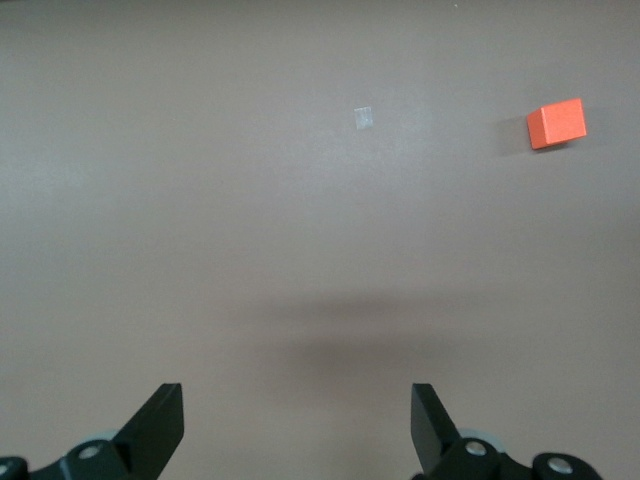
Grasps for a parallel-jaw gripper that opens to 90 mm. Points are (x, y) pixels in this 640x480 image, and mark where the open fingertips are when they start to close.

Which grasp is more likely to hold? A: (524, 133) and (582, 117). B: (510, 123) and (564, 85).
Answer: A

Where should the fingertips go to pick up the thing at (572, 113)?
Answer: [[555, 100], [565, 146]]

